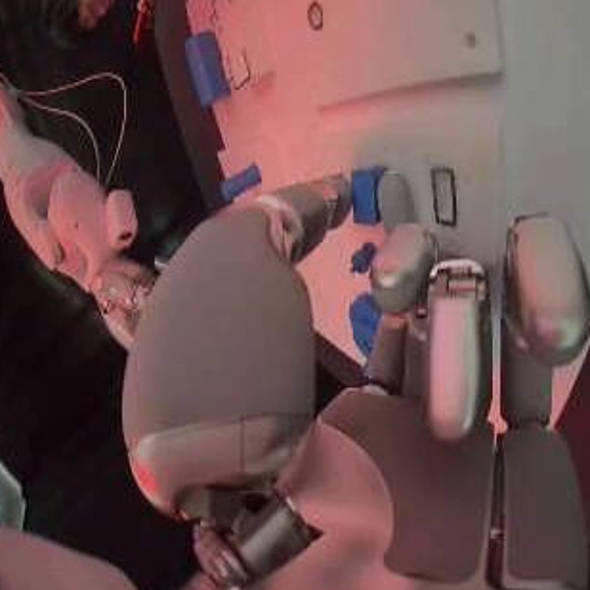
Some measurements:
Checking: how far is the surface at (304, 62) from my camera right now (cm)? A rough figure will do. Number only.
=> 13
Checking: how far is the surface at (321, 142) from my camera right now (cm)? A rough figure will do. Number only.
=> 15
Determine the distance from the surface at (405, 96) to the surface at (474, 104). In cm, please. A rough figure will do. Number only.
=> 3
